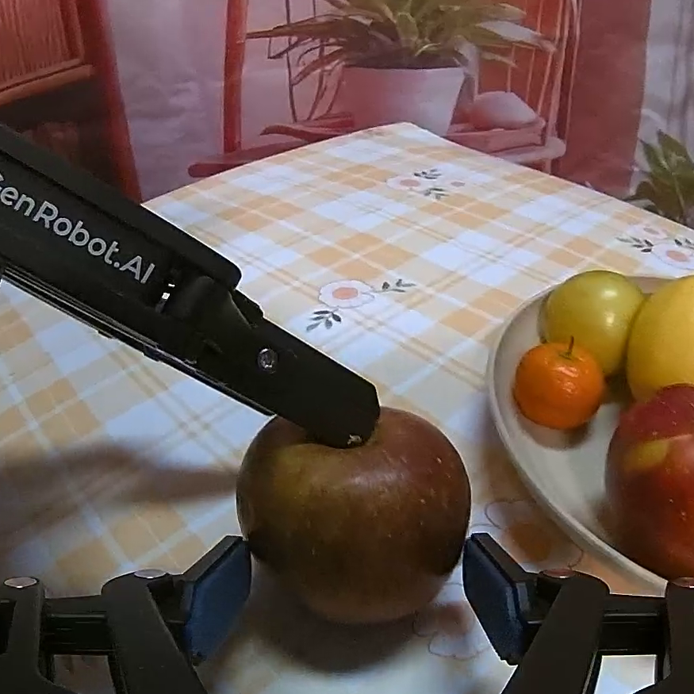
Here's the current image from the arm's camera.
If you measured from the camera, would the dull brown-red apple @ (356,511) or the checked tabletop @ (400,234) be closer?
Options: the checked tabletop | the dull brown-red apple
the dull brown-red apple
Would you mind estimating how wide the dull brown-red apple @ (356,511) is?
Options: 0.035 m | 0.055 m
0.055 m
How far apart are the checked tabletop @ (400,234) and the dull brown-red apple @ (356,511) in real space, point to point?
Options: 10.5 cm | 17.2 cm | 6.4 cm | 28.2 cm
28.2 cm
